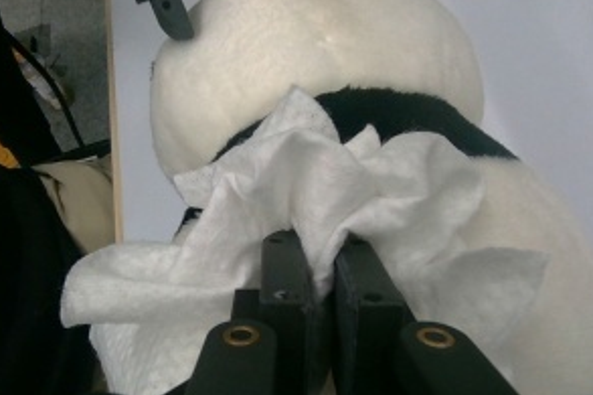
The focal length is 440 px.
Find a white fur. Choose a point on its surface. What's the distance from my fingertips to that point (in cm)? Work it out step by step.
Where the fingertips would meet: pixel (303, 259), depth ≈ 11.2 cm
White fur: pixel (324, 41), depth ≈ 14.7 cm
Ahead = object depth - fingertip depth = 14.7 - 11.2 = 3.5 cm
Right of the fingertips ≈ 1.0 cm
Down from the fingertips ≈ -7.1 cm
Distance = √(ahead² + right² + down²) = √(3.5² + 1.0² + (-7.1)²) = 8.0 cm
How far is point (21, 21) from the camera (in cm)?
137.6
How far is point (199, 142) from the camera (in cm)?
16.0
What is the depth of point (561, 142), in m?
0.24
